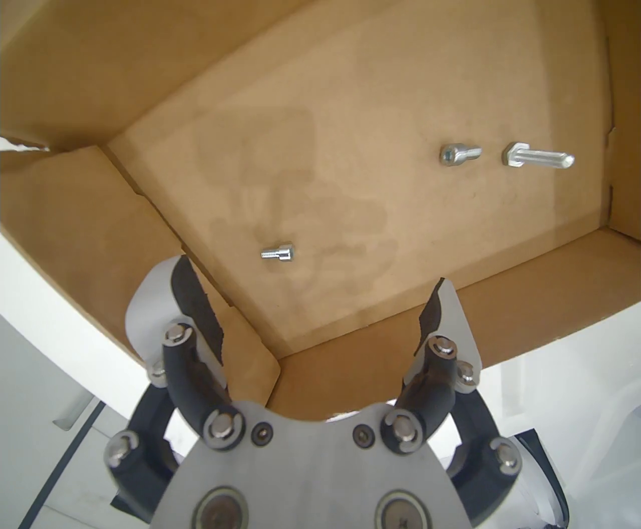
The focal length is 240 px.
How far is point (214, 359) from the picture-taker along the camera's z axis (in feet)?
0.291

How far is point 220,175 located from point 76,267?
89 mm

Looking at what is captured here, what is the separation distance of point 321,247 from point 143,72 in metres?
0.132

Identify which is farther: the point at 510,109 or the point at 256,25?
the point at 510,109

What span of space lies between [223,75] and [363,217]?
0.372 feet

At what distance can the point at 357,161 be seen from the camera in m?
0.144

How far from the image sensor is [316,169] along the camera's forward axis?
0.145 m

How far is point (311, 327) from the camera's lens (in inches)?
7.90

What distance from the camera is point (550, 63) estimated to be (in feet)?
0.388

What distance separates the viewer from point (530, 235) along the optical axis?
0.546 feet

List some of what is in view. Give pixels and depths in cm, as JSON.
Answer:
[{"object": "small bolt", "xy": [279, 252], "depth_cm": 16.3}, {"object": "long bolt", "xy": [539, 157], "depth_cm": 12.1}, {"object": "short bolt", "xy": [459, 154], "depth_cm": 13.2}]

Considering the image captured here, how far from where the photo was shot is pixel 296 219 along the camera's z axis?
6.29 inches

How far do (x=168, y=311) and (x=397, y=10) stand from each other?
177mm

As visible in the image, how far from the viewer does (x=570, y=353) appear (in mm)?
232

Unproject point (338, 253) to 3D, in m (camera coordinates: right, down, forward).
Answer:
(0.019, -0.010, 0.171)

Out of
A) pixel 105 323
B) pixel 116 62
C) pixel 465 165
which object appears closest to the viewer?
pixel 116 62

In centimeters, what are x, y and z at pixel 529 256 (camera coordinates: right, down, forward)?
(16.5, -0.9, 17.4)

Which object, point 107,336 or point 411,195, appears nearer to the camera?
point 107,336
